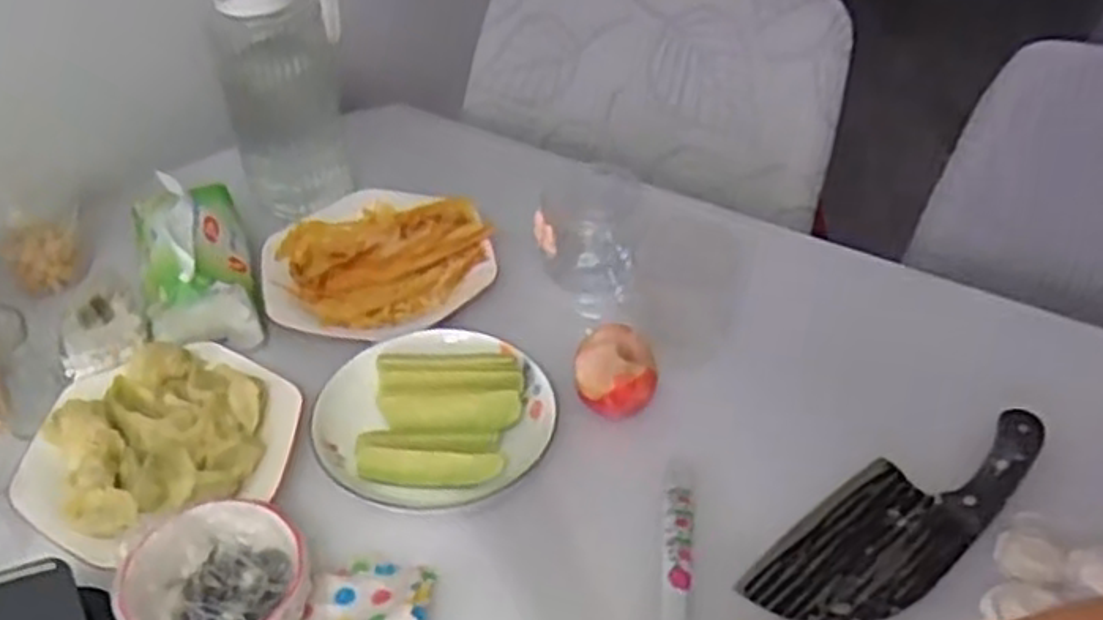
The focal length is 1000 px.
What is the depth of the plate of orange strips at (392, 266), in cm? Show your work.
Endpoints: (260, 266), (496, 266)
Physical size ~ 20.8 cm
Apparent size = 496 - 260 = 236 px
Depth = focal length * physical size / apparent size = 1000 * 20.8 / 236 = 88.1 cm
